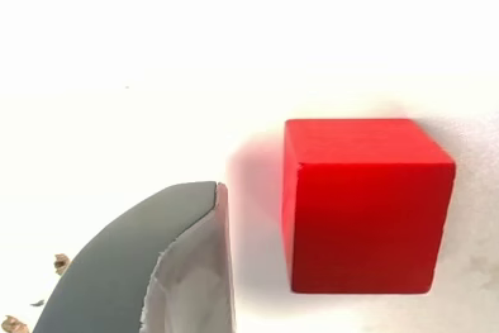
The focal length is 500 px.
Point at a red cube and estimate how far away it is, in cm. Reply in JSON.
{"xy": [367, 188], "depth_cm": 12.6}
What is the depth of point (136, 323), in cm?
7.7
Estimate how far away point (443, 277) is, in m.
0.187
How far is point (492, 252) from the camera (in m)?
0.181
